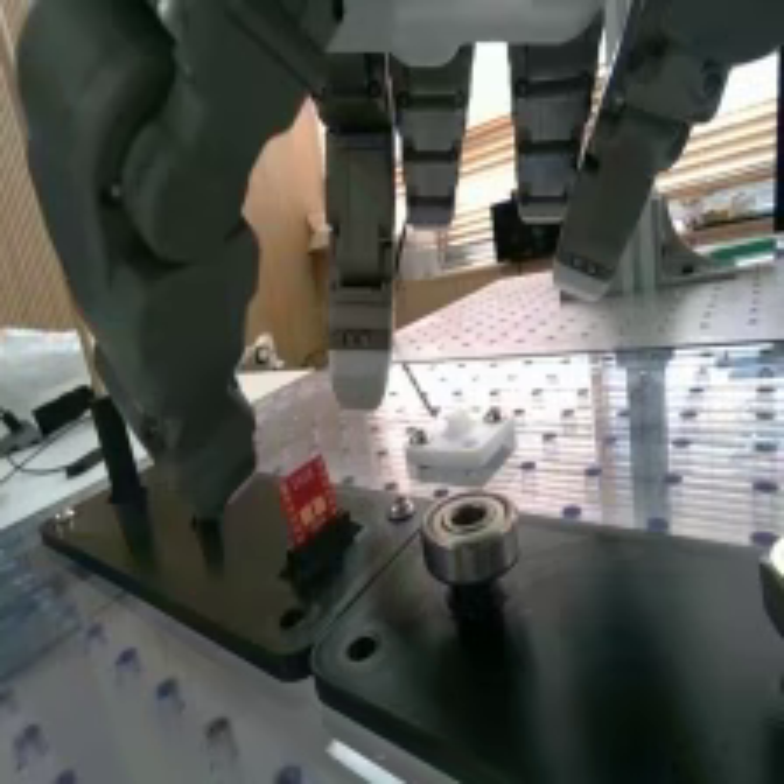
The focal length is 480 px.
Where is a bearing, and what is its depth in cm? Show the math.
Location: (470, 537)
Opposite edges: (421, 539), (516, 539)
Size in pixels = 516 − 421 = 95 px
True size ≈ 2.2 cm
Depth = focal length × true size ÷ size in pixels = 480 × 2.2 ÷ 95 = 11.1 cm
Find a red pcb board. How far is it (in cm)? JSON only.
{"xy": [306, 498], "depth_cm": 15.4}
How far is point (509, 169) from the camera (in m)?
2.780
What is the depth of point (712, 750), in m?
0.075
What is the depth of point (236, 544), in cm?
17.4
